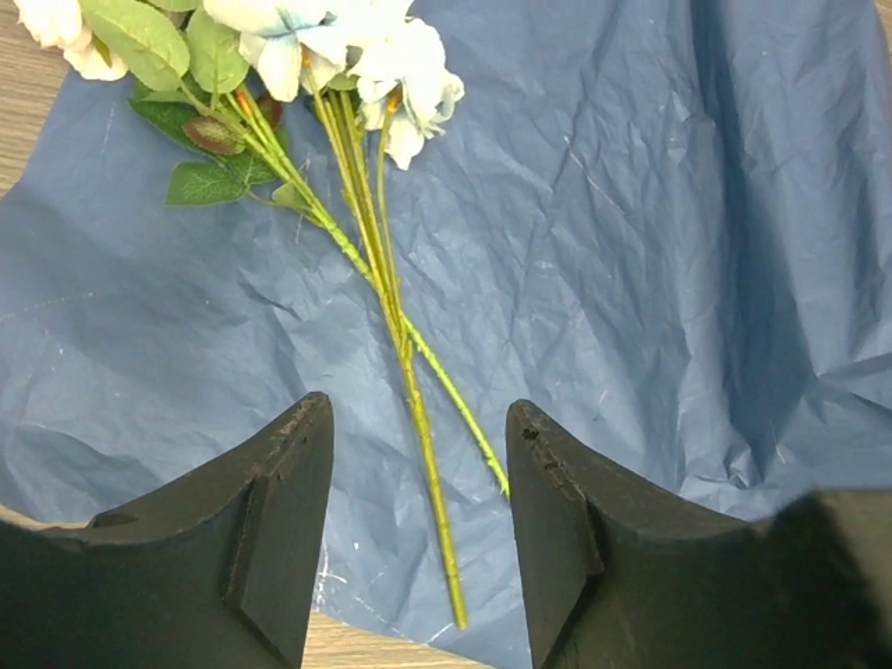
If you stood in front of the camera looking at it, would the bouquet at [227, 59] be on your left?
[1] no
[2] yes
1
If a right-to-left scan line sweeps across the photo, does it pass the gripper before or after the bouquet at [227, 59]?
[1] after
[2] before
2
